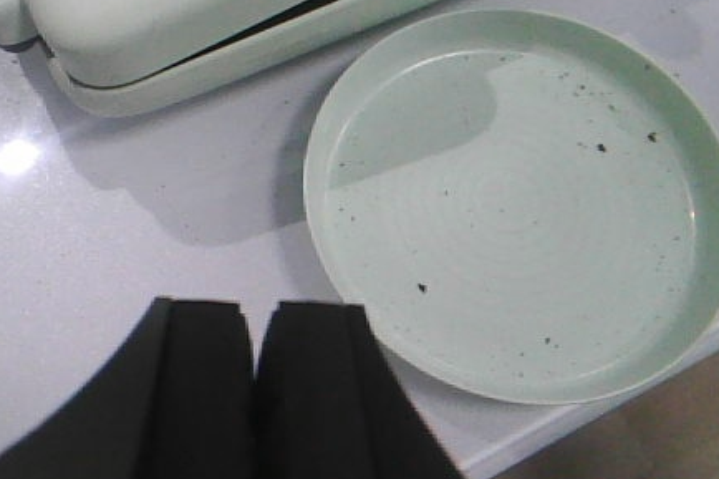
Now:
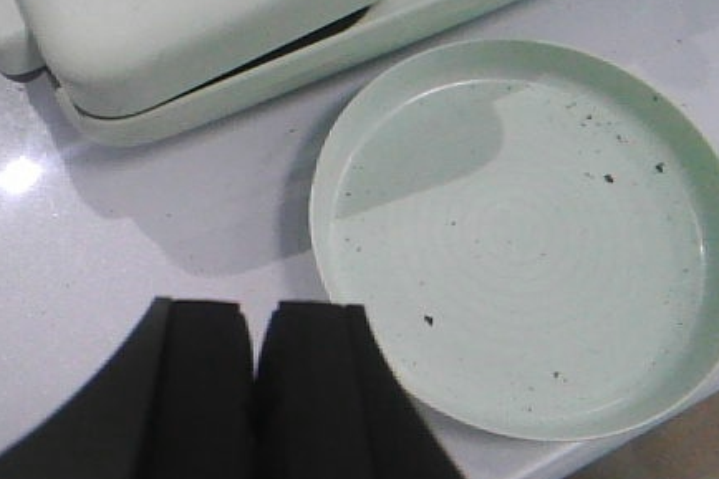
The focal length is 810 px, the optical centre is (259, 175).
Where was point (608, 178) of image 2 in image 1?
[601, 147]
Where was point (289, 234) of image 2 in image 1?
[283, 204]
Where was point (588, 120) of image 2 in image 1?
[582, 90]
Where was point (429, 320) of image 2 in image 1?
[423, 288]
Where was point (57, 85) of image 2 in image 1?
[50, 55]
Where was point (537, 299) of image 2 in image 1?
[529, 267]
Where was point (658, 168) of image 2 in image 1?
[650, 137]
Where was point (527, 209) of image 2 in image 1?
[520, 179]
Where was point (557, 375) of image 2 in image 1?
[548, 340]
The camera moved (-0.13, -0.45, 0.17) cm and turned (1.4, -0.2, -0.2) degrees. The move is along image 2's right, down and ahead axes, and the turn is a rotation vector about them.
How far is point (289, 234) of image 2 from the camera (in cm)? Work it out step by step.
Match in image 1: (283, 204)
Lens distortion: small
Corrected for the turn = (283, 204) rotated by (-1.4, 0.2, 0.2) degrees = (286, 224)
Shift in y = 224 - 234 = -10 px
Pixels from centre = 224 - 175 = 49 px
Depth = (focal length * move down - pixels from centre * move ahead) / shift = (810 * (-0.45) - 49 * 0.17) / (-10) = (-364.5 - 8.33) / (-10) = -372.83 / (-10) = 37.3 cm
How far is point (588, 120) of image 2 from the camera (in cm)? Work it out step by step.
Match in image 1: (582, 90)
Lens distortion: small
Corrected for the turn = (582, 90) rotated by (-1.4, 0.2, 0.2) degrees = (585, 111)
Shift in y = 111 - 120 = -9 px, too small to triangulate
Depth ~ 39.0 cm
